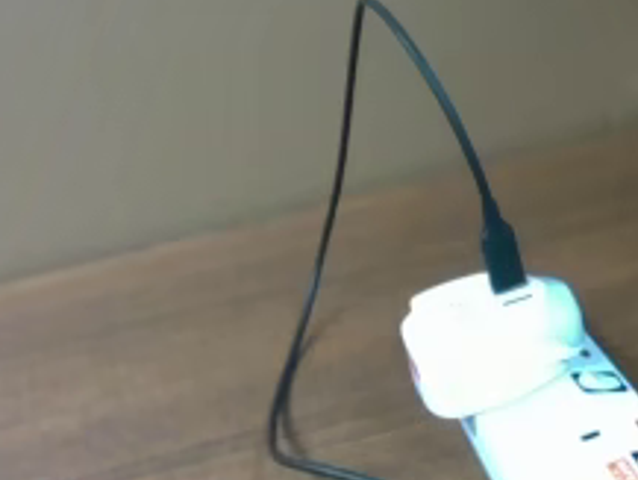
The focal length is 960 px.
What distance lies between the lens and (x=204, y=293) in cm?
56.5

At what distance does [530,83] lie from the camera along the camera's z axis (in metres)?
0.622

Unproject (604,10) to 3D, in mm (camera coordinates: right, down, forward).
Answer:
(187, -152, 604)

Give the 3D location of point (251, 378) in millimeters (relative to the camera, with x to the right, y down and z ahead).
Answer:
(-29, 65, 476)

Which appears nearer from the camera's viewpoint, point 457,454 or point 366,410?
point 457,454

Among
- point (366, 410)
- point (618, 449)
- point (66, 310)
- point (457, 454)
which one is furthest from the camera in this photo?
point (66, 310)

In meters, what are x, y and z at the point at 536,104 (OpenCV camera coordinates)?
(0.146, -0.091, 0.629)

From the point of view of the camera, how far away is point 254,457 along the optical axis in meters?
0.422

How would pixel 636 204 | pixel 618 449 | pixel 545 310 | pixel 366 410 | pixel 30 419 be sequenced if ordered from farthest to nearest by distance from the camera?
pixel 636 204 → pixel 30 419 → pixel 366 410 → pixel 545 310 → pixel 618 449

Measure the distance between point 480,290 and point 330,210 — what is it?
240 millimetres

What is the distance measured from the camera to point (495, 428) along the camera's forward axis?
354mm

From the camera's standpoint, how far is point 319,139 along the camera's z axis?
0.625 metres

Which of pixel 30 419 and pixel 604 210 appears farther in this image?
pixel 604 210

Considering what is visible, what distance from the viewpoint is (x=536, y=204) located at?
22.09 inches

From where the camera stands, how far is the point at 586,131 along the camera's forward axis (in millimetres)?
639

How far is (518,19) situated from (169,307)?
10.91 inches

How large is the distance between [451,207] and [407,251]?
5.4 cm

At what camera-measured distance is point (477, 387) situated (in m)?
0.355

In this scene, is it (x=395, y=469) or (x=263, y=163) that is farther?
(x=263, y=163)

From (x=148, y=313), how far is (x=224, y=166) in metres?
0.115

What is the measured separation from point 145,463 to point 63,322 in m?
0.158

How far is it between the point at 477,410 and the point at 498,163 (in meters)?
0.295

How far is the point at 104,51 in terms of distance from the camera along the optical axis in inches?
23.24
